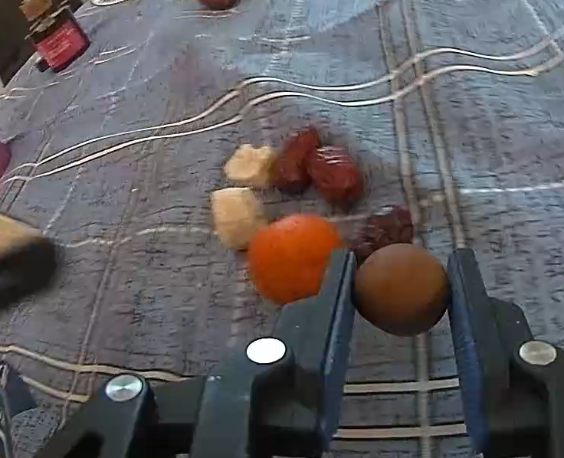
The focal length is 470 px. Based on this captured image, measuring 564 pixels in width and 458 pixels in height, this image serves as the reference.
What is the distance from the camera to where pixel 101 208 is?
0.855ft

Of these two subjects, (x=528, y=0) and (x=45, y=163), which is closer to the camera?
(x=528, y=0)

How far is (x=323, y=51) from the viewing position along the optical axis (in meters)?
0.262

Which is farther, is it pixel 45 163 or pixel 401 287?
pixel 45 163

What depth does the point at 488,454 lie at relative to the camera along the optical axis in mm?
66

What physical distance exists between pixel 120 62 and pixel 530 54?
1.127 ft

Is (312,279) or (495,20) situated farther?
(495,20)

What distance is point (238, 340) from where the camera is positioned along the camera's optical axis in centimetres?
17.1

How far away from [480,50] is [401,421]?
0.577 feet

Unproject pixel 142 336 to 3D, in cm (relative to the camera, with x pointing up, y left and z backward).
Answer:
(-4.6, 6.0, -19.1)

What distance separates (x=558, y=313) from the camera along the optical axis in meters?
0.124

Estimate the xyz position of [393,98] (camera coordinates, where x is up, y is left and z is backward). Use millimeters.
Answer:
(61, -52, -211)

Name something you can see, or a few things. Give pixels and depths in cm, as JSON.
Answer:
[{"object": "brown round fruit", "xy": [399, 287], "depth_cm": 10.7}, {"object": "round orange fruit", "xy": [293, 256], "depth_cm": 15.3}]

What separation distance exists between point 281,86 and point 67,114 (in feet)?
0.783

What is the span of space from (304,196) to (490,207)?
0.078 m

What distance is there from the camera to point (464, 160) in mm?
172

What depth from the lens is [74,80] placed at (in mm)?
422

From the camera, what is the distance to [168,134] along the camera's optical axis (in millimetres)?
273
